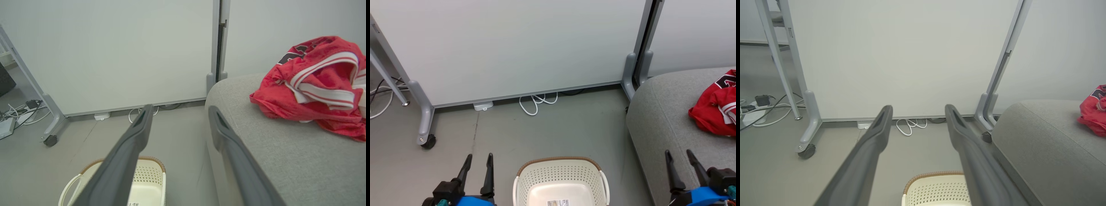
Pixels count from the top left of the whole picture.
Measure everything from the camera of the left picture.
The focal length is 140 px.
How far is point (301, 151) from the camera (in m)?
0.23
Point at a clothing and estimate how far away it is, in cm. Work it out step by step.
Location: (286, 97)
Edges: (306, 122), (329, 36)
Size in pixels = sqrt((329 - 306)^2 + (122 - 36)^2) = 89 px
True size ≈ 15.3 cm
Distance from the camera = focal length * true size / size in pixels = 140 * 15.3 / 89 = 24.1 cm
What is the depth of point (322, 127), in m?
0.25
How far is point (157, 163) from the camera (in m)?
0.46
